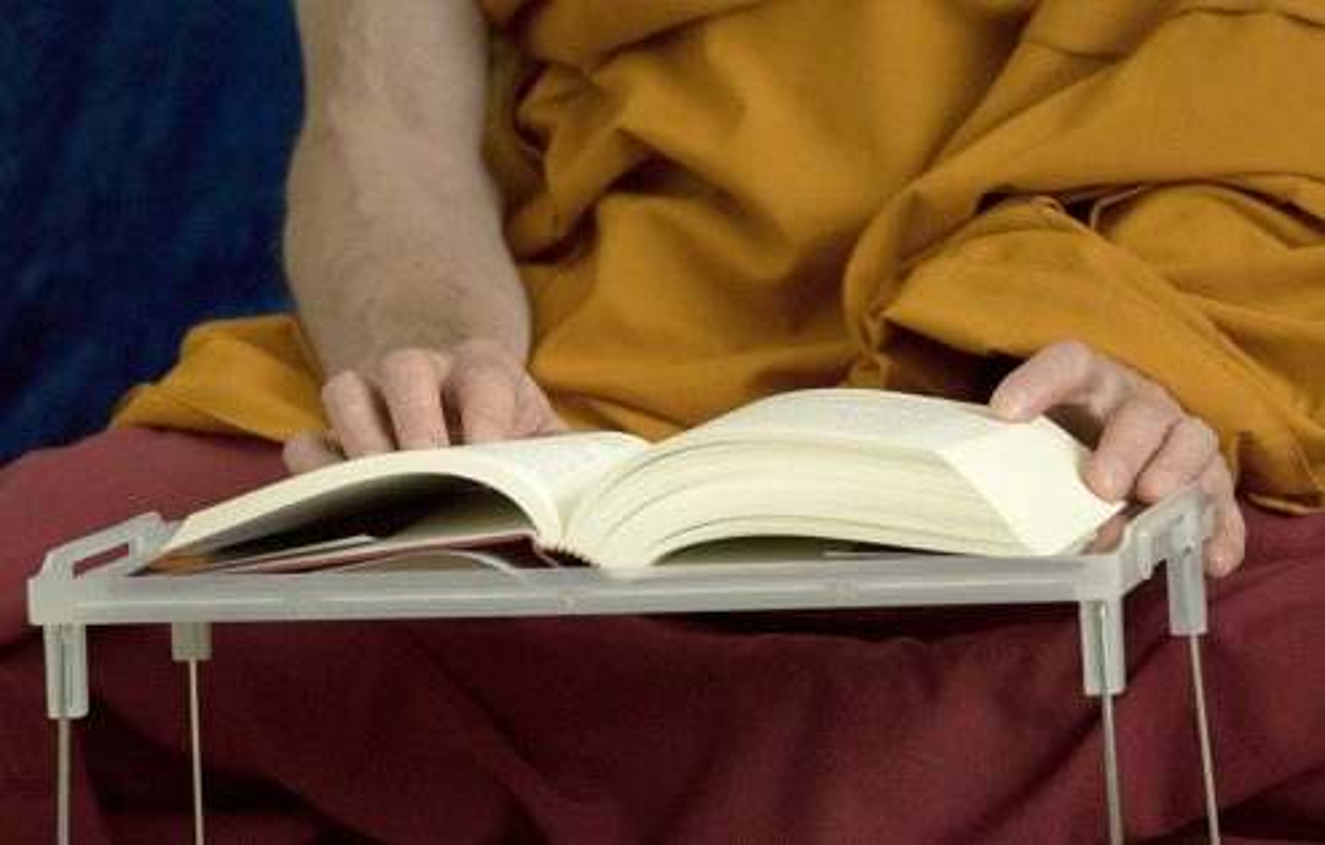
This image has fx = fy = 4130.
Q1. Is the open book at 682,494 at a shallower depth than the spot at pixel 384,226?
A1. yes

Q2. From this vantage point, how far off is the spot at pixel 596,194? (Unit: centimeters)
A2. 187.6

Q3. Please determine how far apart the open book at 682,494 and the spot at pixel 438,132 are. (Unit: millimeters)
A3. 628

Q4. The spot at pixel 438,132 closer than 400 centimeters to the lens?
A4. yes

